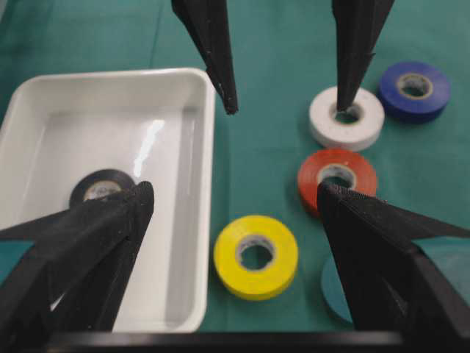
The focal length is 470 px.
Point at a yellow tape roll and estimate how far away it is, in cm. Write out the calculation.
Position in the image: (252, 284)
Endpoints: (255, 215), (255, 300)
Span in the image = 300 - 215 = 85 px
Actual span: about 7.6 cm
Distance = focal length * actual span / span in the image = 470 * 7.6 / 85 = 42.0 cm
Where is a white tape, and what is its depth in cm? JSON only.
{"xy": [355, 136], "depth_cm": 47.2}
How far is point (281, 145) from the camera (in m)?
0.496
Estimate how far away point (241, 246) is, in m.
0.423
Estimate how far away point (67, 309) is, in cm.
12.4
